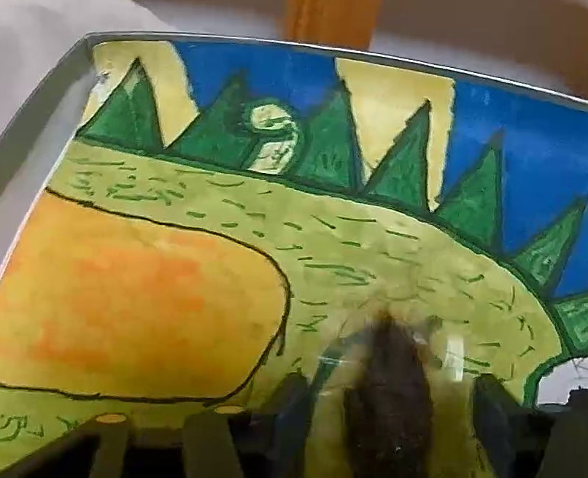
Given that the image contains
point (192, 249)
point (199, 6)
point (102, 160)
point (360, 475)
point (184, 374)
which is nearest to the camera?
point (360, 475)

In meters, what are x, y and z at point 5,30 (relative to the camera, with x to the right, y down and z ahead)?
(-0.146, -0.101, 0.226)

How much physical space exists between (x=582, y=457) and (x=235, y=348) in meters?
0.128

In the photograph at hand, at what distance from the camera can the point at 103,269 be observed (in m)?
0.198

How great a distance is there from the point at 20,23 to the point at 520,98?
24.5 cm

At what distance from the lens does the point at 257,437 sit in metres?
0.096

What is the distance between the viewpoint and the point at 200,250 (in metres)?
0.205

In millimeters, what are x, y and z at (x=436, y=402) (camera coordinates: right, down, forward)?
(46, 54, 170)

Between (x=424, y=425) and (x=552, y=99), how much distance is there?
160mm

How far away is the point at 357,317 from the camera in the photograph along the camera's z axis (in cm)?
18.9

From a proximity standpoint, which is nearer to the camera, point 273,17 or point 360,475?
point 360,475

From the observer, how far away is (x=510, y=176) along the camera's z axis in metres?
0.228

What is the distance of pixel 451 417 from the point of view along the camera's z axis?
16.6 cm

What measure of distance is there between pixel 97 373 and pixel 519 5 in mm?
262

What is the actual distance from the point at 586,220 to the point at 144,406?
199 mm

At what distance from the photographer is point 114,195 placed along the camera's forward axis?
21.8 centimetres

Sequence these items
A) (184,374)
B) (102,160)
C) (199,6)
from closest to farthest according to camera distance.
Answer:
(184,374) < (102,160) < (199,6)

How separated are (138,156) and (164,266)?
0.058 m

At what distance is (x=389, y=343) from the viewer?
0.600ft

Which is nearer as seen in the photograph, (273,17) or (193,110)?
(193,110)

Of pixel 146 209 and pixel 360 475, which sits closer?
pixel 360 475

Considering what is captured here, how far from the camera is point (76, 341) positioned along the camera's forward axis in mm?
180

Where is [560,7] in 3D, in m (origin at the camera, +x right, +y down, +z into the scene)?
(0.138, -0.127, 0.247)
